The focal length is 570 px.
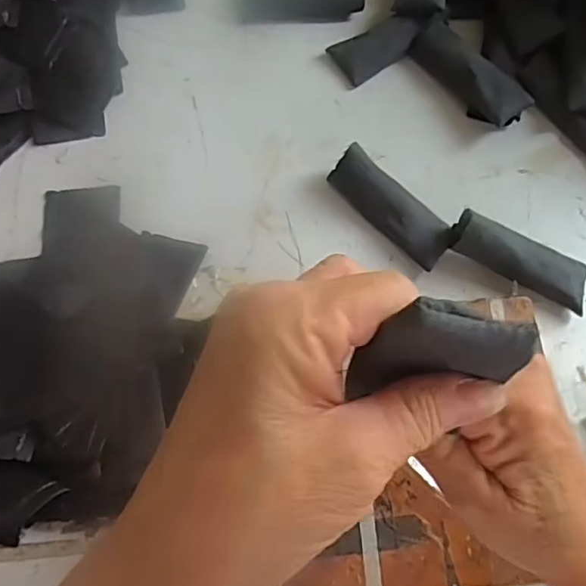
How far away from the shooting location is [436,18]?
47.5 centimetres

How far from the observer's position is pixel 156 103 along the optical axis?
18.41 inches

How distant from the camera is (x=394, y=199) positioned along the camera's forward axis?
419 millimetres

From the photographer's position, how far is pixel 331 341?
0.144 meters

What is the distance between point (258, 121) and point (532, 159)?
22.5 cm

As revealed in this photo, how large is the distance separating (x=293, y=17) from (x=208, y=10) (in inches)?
2.98

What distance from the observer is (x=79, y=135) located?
0.452m

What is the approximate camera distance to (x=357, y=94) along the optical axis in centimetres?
47.5

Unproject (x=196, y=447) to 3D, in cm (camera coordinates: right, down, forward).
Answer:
(-2.4, 3.8, 14.3)

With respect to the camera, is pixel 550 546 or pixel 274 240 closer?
pixel 550 546

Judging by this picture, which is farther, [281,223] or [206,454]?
[281,223]

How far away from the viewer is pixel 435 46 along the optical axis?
0.468 metres

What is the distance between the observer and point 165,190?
438mm

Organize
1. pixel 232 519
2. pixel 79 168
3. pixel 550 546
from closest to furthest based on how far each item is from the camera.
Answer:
pixel 232 519 < pixel 550 546 < pixel 79 168

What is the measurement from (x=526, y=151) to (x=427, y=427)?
1.216ft

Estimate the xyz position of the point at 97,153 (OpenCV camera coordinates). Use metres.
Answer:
(-0.153, -0.110, 0.449)

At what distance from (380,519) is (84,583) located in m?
0.229

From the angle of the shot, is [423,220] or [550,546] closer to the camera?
[550,546]

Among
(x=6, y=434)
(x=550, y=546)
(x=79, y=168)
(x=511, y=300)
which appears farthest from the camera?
(x=79, y=168)

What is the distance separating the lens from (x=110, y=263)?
404mm

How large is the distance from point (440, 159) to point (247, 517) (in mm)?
381

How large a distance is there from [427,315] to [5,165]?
411 mm

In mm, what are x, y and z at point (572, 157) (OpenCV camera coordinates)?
(228, -110, 456)
